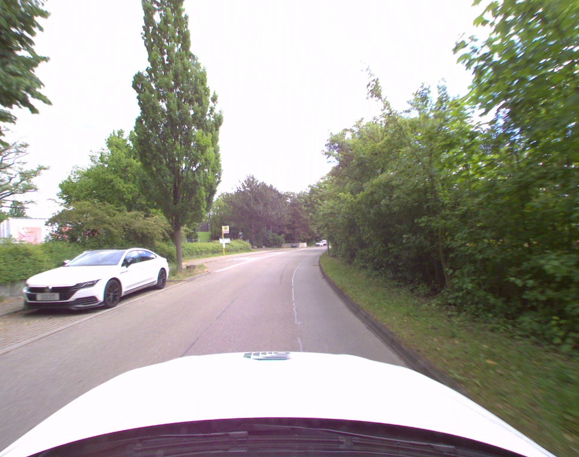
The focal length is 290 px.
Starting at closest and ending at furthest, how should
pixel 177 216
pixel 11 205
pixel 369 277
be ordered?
pixel 369 277 → pixel 177 216 → pixel 11 205

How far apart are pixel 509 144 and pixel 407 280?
17.2ft

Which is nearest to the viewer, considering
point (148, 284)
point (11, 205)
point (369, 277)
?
point (148, 284)

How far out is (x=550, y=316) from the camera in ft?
14.9

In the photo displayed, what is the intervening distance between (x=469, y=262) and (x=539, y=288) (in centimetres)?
124

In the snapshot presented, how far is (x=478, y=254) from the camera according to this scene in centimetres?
525

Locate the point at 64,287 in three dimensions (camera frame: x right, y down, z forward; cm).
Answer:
(-484, 125, 566)

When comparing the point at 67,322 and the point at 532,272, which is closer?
the point at 532,272

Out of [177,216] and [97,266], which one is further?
[177,216]

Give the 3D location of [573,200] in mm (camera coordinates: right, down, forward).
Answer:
(2893, -272, 3285)

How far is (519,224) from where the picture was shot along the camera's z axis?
15.0 ft

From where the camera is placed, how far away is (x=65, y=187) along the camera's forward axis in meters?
20.9

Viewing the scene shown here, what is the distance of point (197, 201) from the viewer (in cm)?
1479

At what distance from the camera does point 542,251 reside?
425cm

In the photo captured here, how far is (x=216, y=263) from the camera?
20892mm

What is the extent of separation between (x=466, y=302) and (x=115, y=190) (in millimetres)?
21514

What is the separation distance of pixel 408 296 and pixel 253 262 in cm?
1601

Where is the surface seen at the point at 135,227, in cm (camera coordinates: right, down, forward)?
(-847, -8, 1495)

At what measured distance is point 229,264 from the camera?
2008 cm

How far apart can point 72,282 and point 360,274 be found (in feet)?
30.9

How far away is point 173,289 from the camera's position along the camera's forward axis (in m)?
9.24

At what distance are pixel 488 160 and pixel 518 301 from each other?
236cm
